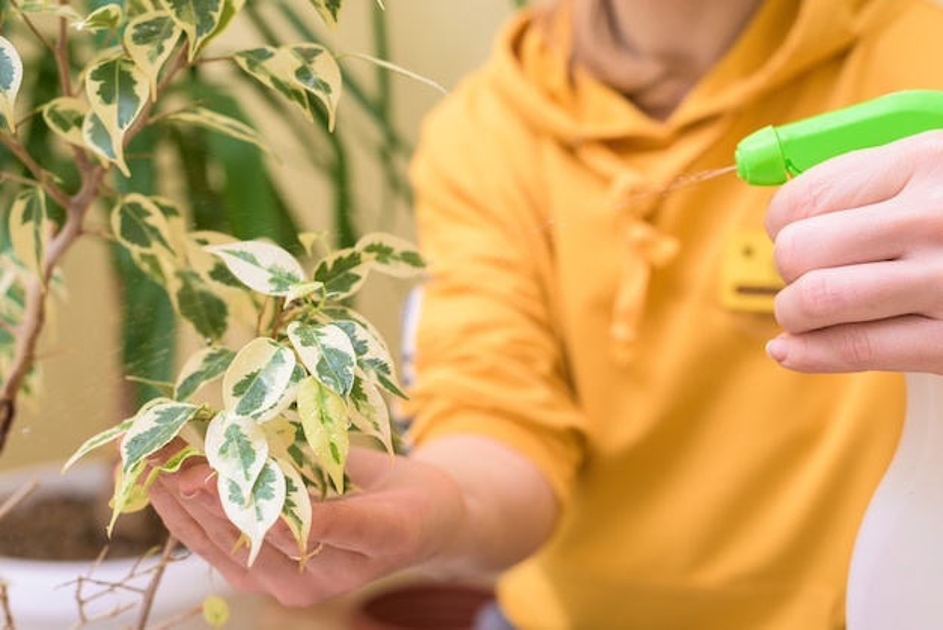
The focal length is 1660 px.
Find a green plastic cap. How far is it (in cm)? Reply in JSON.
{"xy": [761, 159], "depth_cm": 75.0}
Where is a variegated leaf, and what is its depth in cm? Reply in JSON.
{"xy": [326, 427], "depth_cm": 71.7}
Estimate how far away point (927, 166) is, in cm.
72.6
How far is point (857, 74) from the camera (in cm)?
108.5
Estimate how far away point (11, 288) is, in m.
1.020
